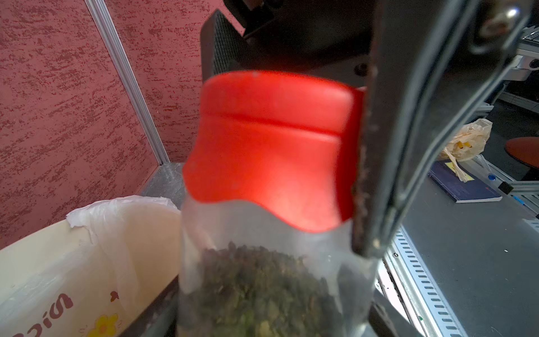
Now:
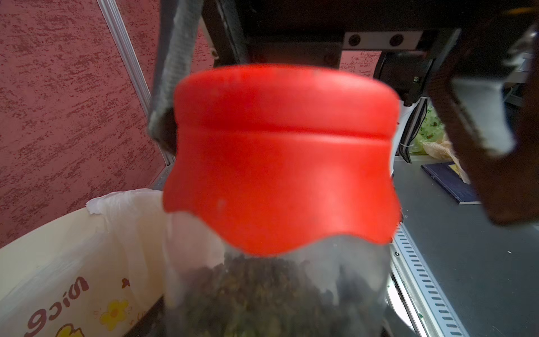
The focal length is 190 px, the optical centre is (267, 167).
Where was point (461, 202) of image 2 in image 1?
[457, 201]
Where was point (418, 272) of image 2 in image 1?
[416, 273]
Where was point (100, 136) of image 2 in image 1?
[87, 137]
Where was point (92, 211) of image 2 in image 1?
[73, 224]
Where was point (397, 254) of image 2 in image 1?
[395, 254]
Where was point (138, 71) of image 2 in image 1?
[127, 66]
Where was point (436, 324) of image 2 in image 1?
[436, 326]
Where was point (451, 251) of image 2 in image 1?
[449, 250]
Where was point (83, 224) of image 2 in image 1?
[64, 238]
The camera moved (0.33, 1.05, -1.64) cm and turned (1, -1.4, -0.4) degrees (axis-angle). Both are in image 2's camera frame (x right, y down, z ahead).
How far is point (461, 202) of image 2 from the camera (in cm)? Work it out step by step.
In image 1: (457, 201)
Lens distortion: small
Corrected for the turn = (457, 201) rotated by (-1, 1.4, 0.4) degrees = (467, 207)
Disparity in x = 467 - 461 = 6 px, too small to triangulate
Depth by eye ~ 58.1 cm
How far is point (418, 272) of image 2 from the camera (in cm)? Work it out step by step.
In image 1: (416, 273)
Lens distortion: small, but non-square pixels can throw off triangulation
Depth by eye ~ 43.9 cm
